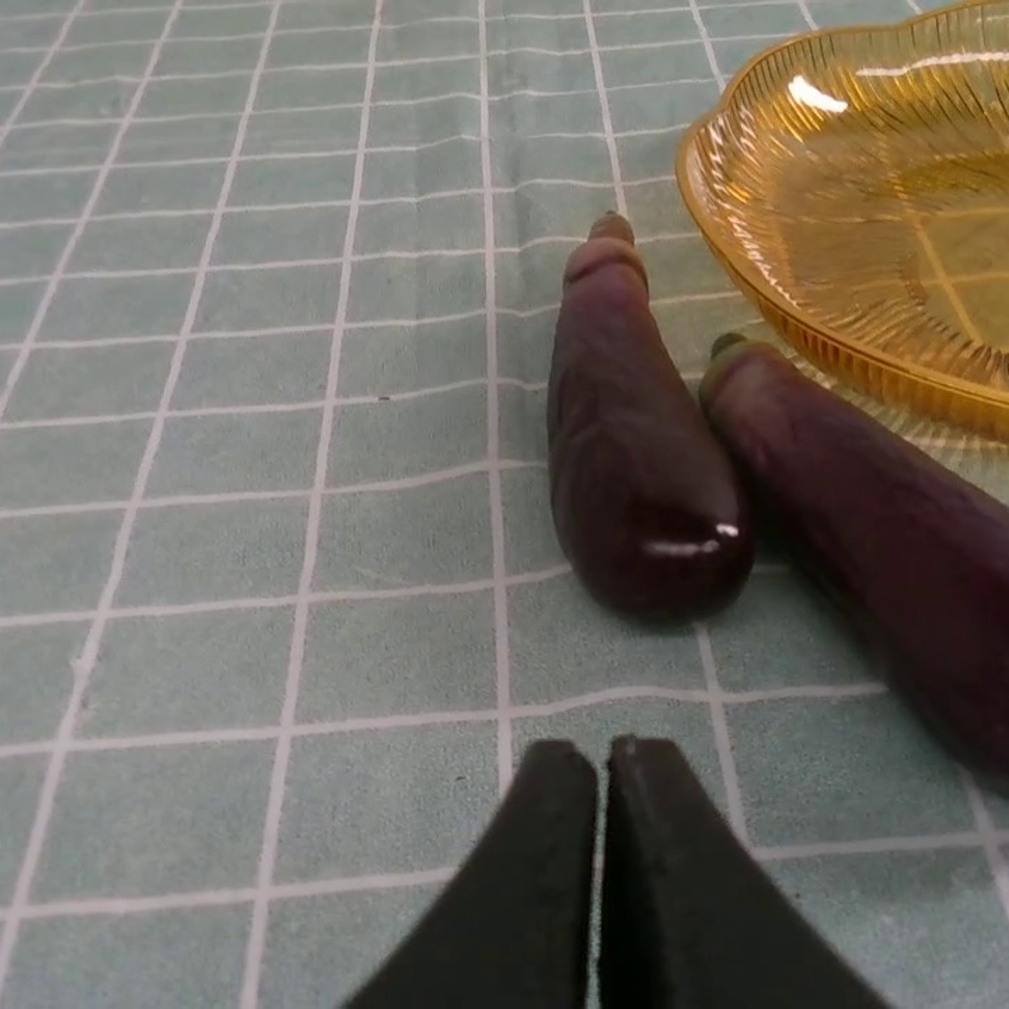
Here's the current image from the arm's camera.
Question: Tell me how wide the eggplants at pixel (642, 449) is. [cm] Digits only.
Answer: 3.6

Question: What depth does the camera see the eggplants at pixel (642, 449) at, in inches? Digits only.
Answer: 10.6

